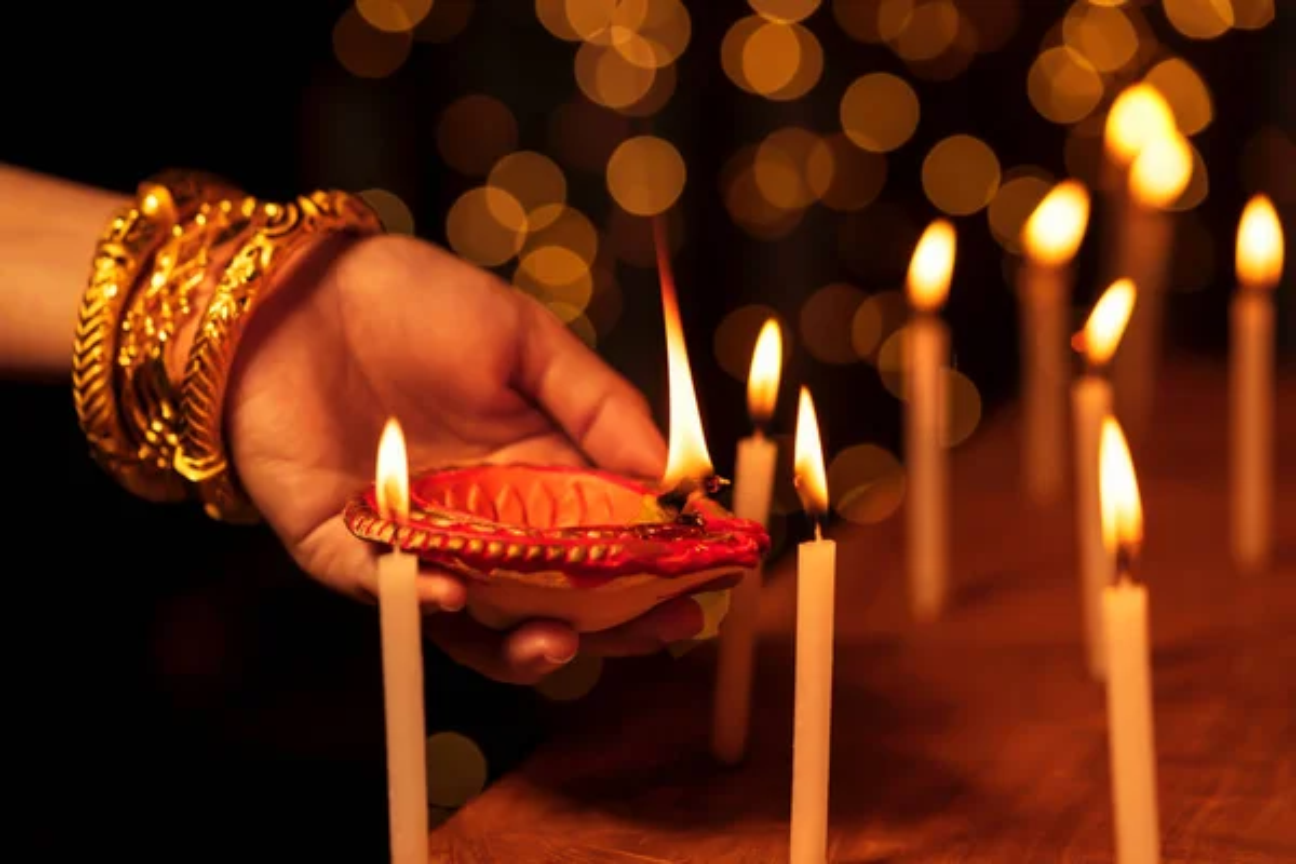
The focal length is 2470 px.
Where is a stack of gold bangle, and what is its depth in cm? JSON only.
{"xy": [150, 320], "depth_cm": 56.2}
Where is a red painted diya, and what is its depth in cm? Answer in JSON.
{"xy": [564, 543], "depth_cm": 45.7}
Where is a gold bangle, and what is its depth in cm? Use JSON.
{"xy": [232, 327], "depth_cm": 55.1}
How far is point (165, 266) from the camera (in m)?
0.57
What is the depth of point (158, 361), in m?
0.56
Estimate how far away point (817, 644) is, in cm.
45.9
